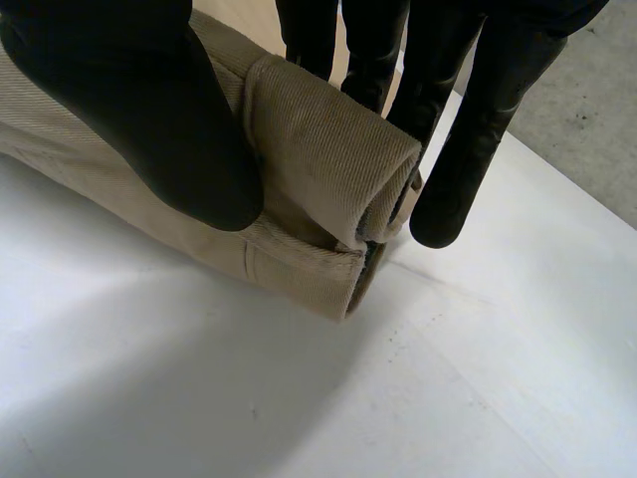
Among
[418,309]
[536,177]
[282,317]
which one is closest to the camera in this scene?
[282,317]

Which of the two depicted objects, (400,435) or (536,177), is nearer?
(400,435)

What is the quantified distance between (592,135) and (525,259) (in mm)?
387

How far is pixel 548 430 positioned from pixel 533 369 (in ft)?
0.119

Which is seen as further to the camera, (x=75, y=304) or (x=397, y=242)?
(x=397, y=242)

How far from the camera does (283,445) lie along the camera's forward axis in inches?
5.30

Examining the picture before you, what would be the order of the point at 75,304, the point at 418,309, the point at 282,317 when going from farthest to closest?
the point at 418,309, the point at 282,317, the point at 75,304

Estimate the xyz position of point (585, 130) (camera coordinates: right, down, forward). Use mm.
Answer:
(402, -156, 577)

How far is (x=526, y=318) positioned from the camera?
0.847 ft

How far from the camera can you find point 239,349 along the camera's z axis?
15.2 cm

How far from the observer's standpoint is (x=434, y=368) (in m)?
0.191

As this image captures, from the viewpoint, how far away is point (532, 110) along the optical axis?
2.010 ft

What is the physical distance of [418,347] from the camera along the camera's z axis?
196 millimetres

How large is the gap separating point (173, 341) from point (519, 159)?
0.533 meters

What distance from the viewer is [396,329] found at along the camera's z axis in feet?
0.651

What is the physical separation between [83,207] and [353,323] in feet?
0.431

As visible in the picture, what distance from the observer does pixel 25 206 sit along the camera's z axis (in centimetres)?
15.5

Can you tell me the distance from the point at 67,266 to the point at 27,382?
44 millimetres

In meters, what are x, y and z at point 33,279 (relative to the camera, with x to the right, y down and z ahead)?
(-0.099, 0.015, 0.136)

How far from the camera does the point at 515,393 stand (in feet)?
0.667

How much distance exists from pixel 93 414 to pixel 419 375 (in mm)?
134

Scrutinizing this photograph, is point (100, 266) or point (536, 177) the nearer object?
point (100, 266)

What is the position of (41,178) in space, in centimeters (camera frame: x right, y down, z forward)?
(-11.8, -2.5, 16.7)
